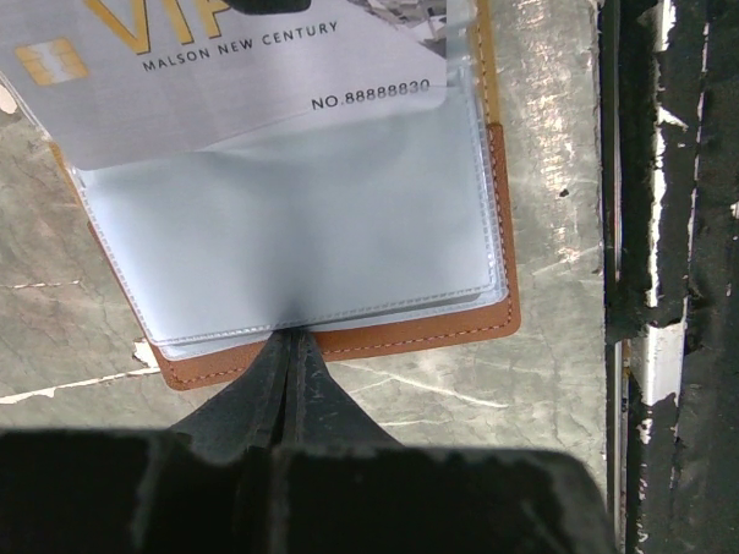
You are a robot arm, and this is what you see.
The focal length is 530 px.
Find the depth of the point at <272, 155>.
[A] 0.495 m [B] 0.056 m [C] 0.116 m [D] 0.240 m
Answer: C
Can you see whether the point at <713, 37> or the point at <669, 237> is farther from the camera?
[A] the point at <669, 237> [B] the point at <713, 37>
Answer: A
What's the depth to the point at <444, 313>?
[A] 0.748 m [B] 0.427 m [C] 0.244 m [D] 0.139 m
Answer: D
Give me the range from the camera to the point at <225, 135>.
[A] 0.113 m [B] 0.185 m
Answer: A
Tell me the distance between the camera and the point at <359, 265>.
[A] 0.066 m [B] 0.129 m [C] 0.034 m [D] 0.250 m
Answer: B
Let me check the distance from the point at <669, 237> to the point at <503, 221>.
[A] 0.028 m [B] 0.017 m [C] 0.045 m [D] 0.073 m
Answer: C
